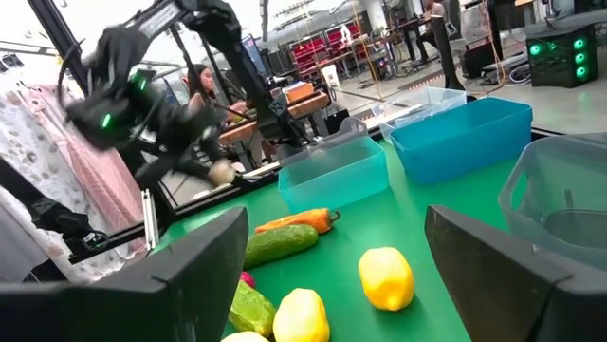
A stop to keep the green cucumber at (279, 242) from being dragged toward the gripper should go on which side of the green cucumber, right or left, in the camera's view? right
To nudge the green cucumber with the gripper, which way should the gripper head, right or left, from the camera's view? left
